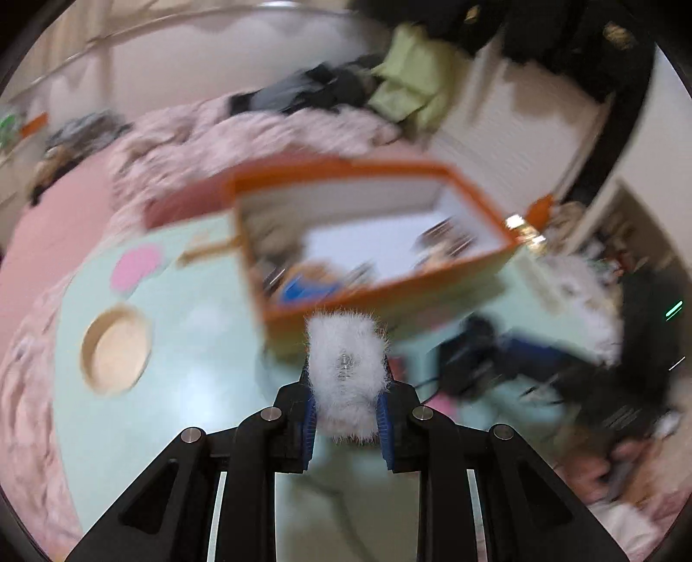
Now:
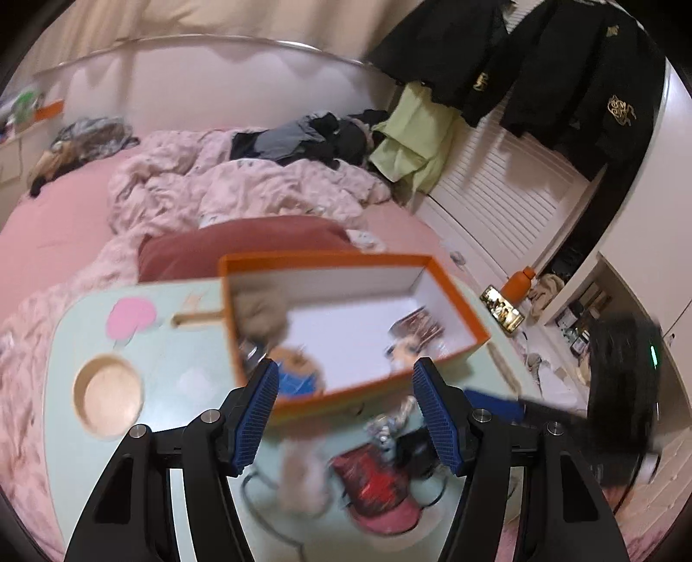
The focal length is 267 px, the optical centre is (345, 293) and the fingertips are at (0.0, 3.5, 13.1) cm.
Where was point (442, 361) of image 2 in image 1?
[481, 259]
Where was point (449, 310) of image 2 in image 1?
[479, 218]
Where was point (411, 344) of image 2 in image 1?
[443, 253]
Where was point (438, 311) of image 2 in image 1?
[467, 219]
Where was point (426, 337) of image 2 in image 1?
[459, 245]
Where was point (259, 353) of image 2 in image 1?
[276, 271]
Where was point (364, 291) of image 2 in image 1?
[384, 205]
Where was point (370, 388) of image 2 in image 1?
[406, 286]
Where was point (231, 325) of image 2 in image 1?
[244, 250]
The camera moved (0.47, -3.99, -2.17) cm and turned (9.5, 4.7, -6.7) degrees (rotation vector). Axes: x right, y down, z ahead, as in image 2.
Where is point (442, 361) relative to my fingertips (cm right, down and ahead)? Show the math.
In image 1: (481, 259)
Lens distortion: too large to triangulate
Depth ≈ 21.0 cm
Right of the camera ≈ 8.2 cm
Down from the camera ≈ 5.7 cm
From the fingertips = (right, down, depth) - fingertips = (8.2, 5.7, 21.0) - (0.0, 3.5, 13.1) = (8.2, 2.2, 7.9) cm
Between the fingers? no
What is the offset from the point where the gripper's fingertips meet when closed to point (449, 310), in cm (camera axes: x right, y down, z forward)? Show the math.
In image 1: (479, 218)
Lens distortion: too large to triangulate
Depth ≈ 28.9 cm
Right of the camera ≈ 11.9 cm
Down from the camera ≈ 1.9 cm
From the fingertips = (right, down, depth) - fingertips = (11.9, 1.9, 28.9) - (0.0, 3.5, 13.1) = (11.9, -1.6, 15.8) cm
Between the fingers? no
